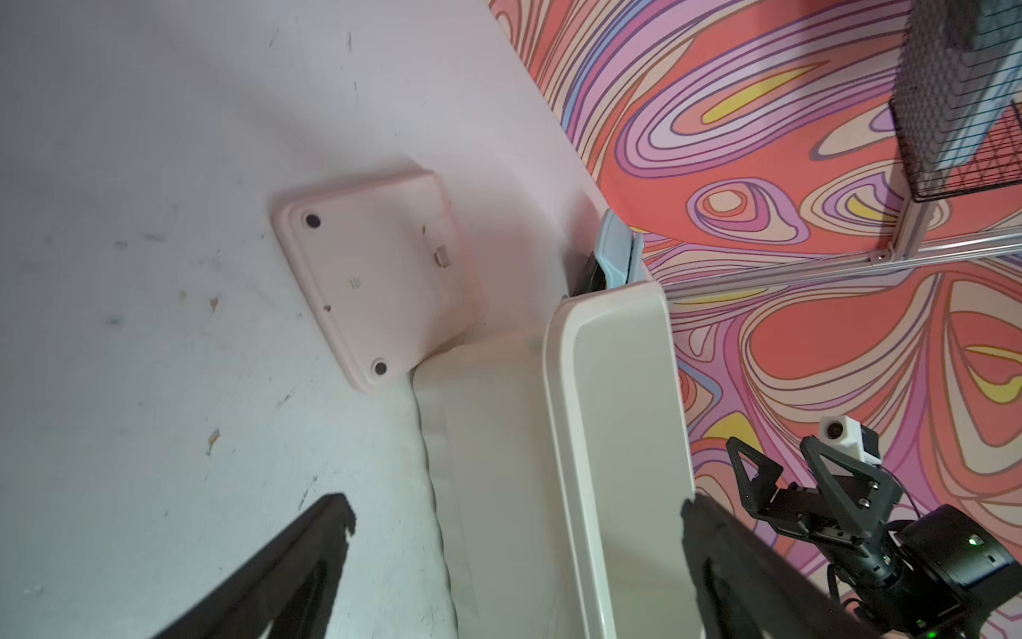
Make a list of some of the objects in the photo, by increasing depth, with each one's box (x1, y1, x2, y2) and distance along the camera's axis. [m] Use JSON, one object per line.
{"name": "white plastic bin", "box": [414, 283, 702, 639], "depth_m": 0.171}
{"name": "pink square plastic object", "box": [273, 173, 484, 393], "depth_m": 0.258}
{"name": "light blue plastic object", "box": [594, 209, 644, 289], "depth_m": 0.478}

